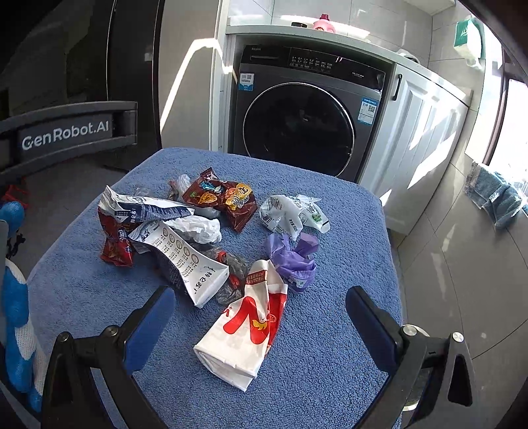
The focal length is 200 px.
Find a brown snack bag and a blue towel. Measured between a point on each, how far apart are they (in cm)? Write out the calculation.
Brown snack bag: at (221, 198), depth: about 30.2 cm
Blue towel: at (330, 346), depth: about 18.9 cm
Gap across the image: about 22.4 cm
Depth gap = 30.2 - 18.9 = 11.3 cm
Straight-line distance = sqrt(gap across the image^2 + depth gap^2) = sqrt(22.4^2 + 11.3^2) = 25.1 cm
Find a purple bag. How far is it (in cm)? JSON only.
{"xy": [294, 257], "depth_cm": 21.9}
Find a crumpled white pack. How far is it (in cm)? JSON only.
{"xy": [290, 214], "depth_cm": 28.7}
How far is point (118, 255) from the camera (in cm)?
22.4
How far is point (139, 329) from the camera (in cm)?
6.7
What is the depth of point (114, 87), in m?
0.805
